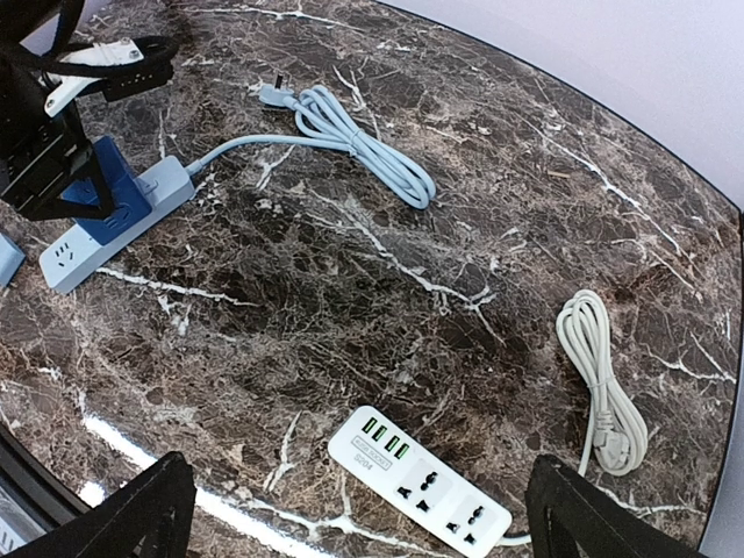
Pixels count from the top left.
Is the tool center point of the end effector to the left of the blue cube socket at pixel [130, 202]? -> no
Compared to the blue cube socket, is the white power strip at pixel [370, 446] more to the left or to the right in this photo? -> right
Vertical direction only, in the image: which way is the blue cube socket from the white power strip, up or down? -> up
